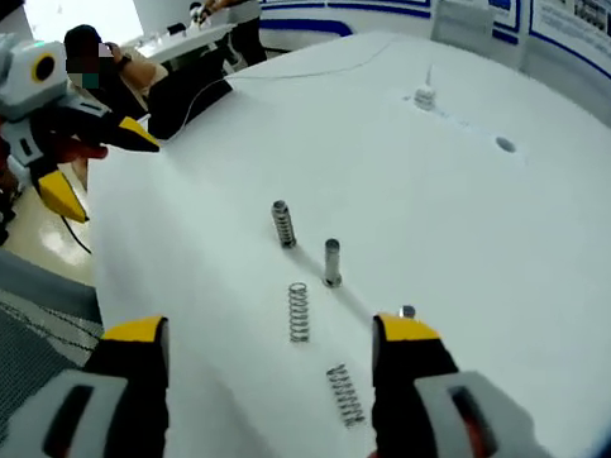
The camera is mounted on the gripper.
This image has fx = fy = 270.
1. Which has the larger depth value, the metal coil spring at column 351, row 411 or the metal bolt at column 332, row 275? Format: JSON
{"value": "metal bolt"}
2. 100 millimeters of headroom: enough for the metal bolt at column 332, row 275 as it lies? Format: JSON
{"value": true}
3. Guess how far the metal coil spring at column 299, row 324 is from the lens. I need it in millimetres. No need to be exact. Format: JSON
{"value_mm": 205}
